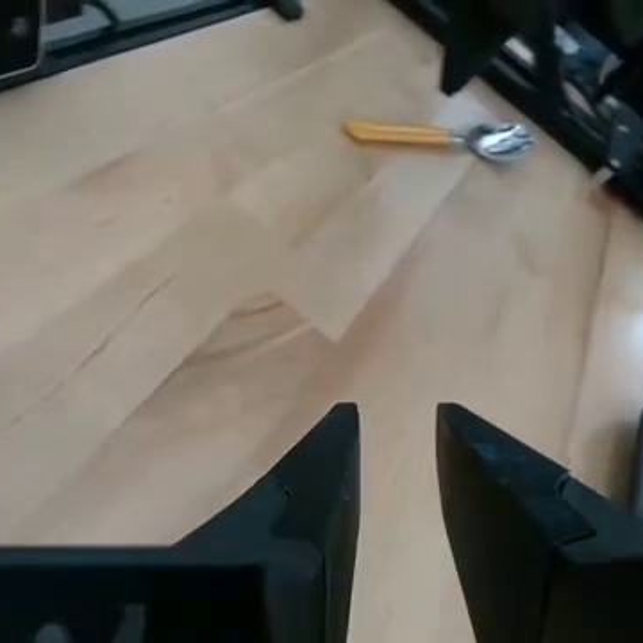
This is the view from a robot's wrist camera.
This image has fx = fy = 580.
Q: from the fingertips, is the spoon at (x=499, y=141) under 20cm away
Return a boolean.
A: False
